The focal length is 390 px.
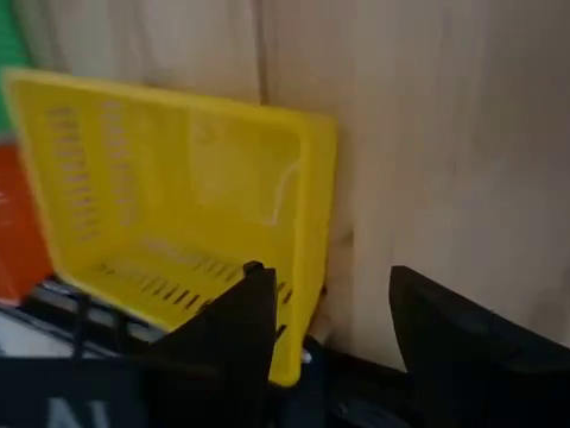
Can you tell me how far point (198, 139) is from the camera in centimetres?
20.3

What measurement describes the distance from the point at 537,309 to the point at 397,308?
100mm

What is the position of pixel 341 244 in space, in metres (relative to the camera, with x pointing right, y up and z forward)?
(0.028, -0.015, 0.189)

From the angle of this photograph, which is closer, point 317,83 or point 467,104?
point 467,104

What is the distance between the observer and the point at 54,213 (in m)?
0.203

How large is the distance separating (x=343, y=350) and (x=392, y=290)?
0.416 ft

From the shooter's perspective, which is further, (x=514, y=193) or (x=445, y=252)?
(x=445, y=252)

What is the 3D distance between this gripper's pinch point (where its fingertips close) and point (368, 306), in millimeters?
94

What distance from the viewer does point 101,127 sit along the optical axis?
205 millimetres

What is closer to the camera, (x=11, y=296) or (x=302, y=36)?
(x=302, y=36)

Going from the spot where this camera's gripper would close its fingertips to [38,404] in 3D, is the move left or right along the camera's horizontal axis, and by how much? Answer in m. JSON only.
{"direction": "left", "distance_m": 0.037}

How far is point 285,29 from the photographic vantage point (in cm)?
16.3

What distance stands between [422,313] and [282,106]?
0.403 ft

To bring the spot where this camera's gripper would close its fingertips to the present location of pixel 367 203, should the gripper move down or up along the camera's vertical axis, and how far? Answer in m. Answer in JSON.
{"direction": "up", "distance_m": 0.025}

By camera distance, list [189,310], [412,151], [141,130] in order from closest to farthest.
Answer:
[412,151] → [189,310] → [141,130]

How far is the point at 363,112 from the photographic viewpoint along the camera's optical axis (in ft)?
0.525

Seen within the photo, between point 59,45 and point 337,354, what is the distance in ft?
0.783

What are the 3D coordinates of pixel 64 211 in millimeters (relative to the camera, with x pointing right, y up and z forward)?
(-115, 2, 207)

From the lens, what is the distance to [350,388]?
198 mm

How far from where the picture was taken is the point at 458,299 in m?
0.081

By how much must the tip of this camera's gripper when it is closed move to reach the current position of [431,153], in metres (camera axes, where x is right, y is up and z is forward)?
(0.044, 0.045, 0.045)

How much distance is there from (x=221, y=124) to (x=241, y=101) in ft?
0.052

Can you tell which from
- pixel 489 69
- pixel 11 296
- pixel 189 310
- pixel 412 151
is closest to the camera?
pixel 489 69

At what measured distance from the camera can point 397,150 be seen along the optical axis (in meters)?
0.160

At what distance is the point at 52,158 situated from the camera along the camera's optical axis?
0.634 ft

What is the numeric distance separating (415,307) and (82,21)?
22.7 cm

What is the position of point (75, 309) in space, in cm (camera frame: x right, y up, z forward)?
(-16.0, -7.3, 30.0)
